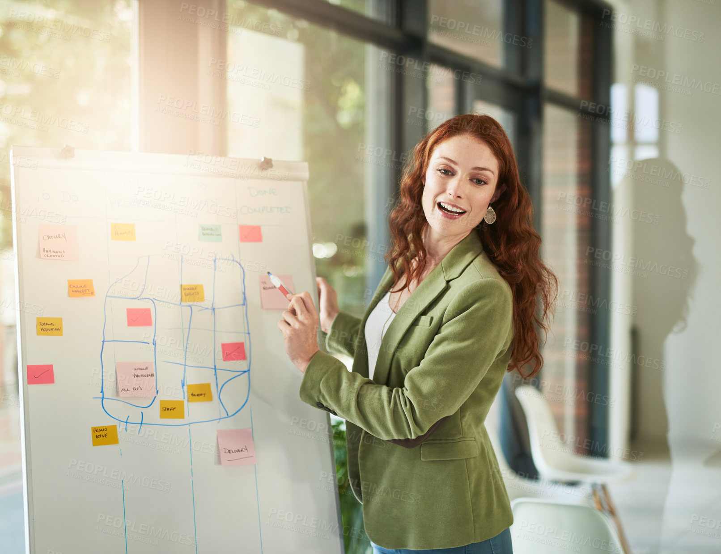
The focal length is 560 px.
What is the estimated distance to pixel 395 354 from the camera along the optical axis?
1352 millimetres

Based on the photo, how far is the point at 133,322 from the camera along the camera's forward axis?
1.36 metres

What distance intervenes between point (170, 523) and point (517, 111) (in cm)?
325

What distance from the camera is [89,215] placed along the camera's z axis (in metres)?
1.37

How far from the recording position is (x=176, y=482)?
1.34 meters

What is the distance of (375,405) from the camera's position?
49.0 inches

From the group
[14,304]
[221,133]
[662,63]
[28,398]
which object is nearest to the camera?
[28,398]

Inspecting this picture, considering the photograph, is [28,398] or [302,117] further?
[302,117]

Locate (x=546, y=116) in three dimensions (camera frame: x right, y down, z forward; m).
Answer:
(1.24, -1.06, 3.73)

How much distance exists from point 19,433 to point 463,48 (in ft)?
9.43

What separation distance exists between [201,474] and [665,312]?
2.55m

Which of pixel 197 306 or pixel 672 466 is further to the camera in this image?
pixel 672 466

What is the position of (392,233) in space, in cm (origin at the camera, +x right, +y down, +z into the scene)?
(9, -12, 159)

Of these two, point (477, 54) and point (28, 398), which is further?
point (477, 54)

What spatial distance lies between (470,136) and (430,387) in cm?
62

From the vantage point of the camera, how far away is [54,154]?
1.37 meters

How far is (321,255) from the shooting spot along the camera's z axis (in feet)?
8.29

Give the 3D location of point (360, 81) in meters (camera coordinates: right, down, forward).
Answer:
(0.00, -0.94, 2.71)

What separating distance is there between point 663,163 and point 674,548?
192 cm

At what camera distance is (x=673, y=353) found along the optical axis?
287 centimetres

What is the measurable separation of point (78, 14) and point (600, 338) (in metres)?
3.35

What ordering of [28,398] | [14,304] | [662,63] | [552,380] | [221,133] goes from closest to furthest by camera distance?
[28,398]
[14,304]
[221,133]
[662,63]
[552,380]

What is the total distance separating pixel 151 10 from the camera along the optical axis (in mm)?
1824
